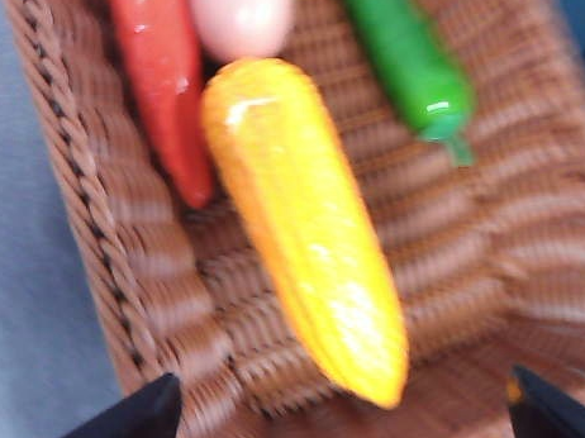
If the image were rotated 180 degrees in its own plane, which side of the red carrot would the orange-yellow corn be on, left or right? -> left
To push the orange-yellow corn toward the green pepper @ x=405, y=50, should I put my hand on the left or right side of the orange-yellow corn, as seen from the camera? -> left
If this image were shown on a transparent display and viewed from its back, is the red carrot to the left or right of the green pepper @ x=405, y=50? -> right
